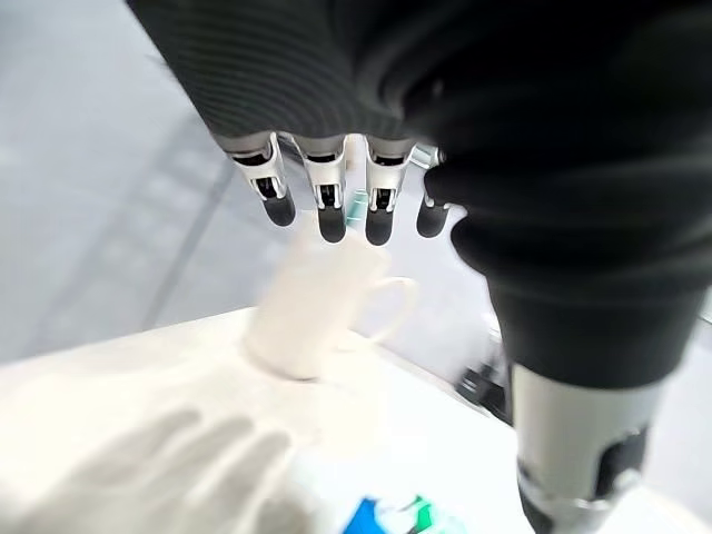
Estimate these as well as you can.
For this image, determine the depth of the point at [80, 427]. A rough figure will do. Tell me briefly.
Close to 6 inches.
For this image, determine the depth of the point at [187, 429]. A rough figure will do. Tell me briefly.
Estimated at 6 inches.
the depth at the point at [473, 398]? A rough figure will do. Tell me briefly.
21 inches from the camera.
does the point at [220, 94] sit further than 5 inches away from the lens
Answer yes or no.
No
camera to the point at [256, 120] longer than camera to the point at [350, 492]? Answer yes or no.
No
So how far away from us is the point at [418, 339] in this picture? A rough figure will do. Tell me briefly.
It's about 23 inches away.
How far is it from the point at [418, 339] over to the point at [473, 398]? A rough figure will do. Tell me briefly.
Close to 5 inches.
